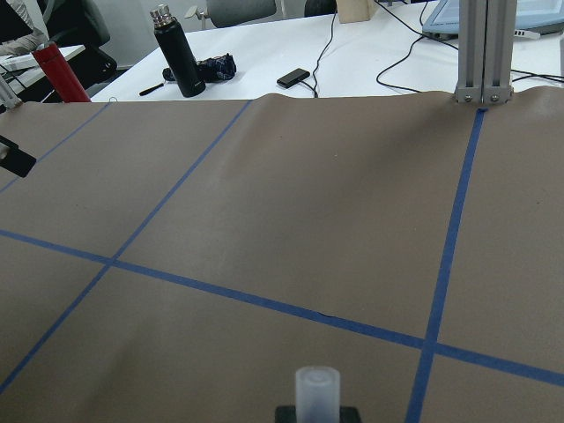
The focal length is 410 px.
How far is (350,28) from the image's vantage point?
116.5 cm

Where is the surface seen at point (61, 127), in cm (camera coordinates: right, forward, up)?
(-50.7, 93.1, 19.0)

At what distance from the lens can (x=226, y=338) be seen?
40.2 centimetres

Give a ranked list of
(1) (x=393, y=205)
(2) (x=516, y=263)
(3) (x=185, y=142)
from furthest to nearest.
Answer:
1. (3) (x=185, y=142)
2. (1) (x=393, y=205)
3. (2) (x=516, y=263)

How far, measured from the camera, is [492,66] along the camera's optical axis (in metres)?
0.52

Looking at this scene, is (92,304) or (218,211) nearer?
(92,304)

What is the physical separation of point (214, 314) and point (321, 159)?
10.32 inches

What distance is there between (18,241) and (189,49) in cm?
66.0

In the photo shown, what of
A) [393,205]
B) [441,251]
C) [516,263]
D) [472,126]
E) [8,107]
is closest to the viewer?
[516,263]

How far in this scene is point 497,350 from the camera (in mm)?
324

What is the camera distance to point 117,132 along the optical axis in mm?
825

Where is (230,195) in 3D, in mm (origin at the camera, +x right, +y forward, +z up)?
(-73, 570, 21)

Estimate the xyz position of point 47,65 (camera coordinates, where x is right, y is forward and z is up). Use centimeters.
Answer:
(-60.6, 104.4, 37.2)

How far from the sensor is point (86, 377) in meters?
0.41

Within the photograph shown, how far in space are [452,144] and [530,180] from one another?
4.23 inches

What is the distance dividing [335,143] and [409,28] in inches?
25.53

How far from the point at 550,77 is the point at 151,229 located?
741 millimetres

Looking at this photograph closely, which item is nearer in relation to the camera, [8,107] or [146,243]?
[146,243]

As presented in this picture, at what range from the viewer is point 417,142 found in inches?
21.22

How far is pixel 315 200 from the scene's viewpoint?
513mm

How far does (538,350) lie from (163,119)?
0.72 m

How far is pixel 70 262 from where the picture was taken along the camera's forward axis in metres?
0.56

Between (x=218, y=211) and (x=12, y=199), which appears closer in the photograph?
(x=218, y=211)
